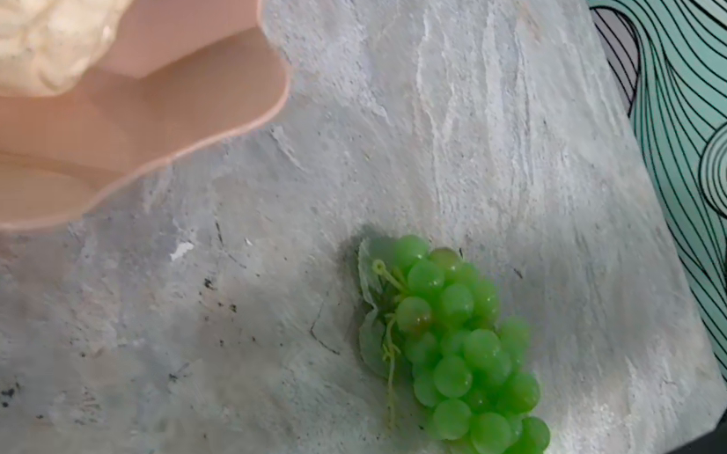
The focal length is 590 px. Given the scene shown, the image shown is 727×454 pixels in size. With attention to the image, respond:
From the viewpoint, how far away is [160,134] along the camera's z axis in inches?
8.28

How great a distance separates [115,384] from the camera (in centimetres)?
21.6

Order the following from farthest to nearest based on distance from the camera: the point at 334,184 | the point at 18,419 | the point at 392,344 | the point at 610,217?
the point at 610,217 > the point at 334,184 > the point at 392,344 > the point at 18,419

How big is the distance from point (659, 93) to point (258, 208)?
562 millimetres

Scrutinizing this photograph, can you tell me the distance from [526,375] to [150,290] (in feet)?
0.571

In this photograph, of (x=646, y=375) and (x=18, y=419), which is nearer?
(x=18, y=419)

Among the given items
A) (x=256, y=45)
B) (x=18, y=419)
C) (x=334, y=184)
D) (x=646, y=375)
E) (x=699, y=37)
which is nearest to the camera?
(x=18, y=419)

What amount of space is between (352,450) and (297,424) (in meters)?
0.032

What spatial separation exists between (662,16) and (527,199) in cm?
35.7

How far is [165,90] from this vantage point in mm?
229

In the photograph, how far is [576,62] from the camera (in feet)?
1.876

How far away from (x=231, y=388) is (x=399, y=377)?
3.70 inches

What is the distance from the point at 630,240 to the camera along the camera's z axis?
0.540m

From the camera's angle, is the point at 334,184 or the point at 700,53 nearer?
the point at 334,184

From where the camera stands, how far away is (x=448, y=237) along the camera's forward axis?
0.365 meters

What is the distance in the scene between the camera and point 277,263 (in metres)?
0.279

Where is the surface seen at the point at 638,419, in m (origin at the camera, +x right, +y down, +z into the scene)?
(0.224, 0.147, 0.452)

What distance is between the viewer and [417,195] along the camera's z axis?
359mm

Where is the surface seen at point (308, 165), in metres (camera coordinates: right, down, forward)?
(-0.027, -0.027, 0.311)

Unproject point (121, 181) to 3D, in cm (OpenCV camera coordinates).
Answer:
(-7.2, -1.1, 18.7)

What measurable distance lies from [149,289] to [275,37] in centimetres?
14.9

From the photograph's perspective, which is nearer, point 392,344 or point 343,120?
point 392,344

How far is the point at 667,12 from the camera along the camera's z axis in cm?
65.2
